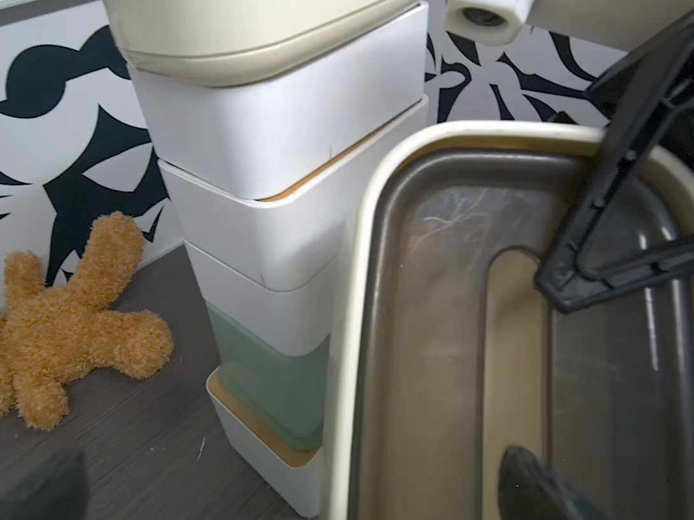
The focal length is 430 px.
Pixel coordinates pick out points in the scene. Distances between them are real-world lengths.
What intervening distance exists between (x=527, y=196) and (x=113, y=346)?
463 millimetres

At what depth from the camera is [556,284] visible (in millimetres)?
160

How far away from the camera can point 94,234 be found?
49.4 centimetres

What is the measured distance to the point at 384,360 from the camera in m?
0.162

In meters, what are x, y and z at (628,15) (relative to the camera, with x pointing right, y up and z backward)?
(0.098, 0.082, -0.164)

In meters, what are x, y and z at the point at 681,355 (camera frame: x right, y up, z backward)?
(0.109, -0.029, -0.163)

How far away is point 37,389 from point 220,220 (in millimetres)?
374

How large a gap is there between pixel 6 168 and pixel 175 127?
450 millimetres

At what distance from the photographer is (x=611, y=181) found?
0.152 meters

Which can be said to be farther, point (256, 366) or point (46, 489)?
point (256, 366)

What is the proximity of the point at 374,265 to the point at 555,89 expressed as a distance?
0.766 meters

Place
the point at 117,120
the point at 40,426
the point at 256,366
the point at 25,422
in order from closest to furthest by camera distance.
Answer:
1. the point at 256,366
2. the point at 40,426
3. the point at 25,422
4. the point at 117,120

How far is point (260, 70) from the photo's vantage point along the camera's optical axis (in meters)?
0.182

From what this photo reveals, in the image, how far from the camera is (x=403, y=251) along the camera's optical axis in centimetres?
16.6

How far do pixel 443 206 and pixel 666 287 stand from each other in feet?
0.249

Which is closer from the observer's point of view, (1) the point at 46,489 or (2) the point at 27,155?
(1) the point at 46,489

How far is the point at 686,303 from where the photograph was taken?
0.162 meters

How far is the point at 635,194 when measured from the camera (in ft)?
0.535

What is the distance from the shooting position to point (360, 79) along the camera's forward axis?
246 millimetres

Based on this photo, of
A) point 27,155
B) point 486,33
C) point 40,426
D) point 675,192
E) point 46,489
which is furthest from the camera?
point 27,155

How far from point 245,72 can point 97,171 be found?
0.546m

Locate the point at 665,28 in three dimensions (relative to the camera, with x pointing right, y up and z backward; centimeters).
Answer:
(10.7, 7.5, -16.0)

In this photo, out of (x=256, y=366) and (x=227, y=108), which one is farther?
(x=256, y=366)
